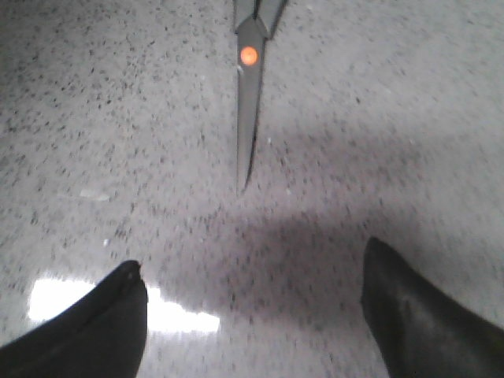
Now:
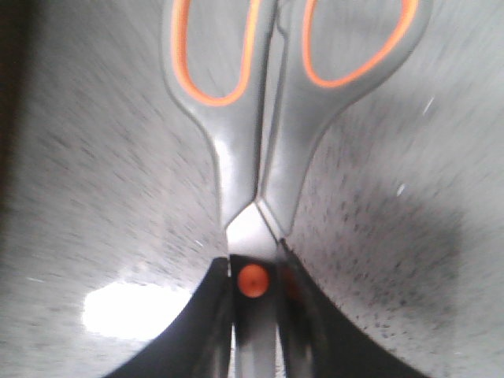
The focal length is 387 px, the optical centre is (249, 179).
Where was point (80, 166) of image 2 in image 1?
out of view
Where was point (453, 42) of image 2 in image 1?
out of view
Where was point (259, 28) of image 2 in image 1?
out of view
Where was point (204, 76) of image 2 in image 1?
out of view
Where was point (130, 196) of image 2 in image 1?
[92, 22]
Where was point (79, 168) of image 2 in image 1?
out of view
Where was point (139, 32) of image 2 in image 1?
out of view
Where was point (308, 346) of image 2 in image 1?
on the gripper
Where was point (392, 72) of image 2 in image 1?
out of view
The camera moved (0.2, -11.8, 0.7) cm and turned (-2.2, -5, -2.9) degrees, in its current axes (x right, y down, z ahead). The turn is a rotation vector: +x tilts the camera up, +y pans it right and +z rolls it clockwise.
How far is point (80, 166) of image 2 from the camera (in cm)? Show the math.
Match in image 1: out of view, so can't triangulate
Estimated depth ≈ 23.5 cm
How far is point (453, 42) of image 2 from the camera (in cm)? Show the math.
Match in image 1: out of view, so can't triangulate
Estimated depth ≈ 23.0 cm
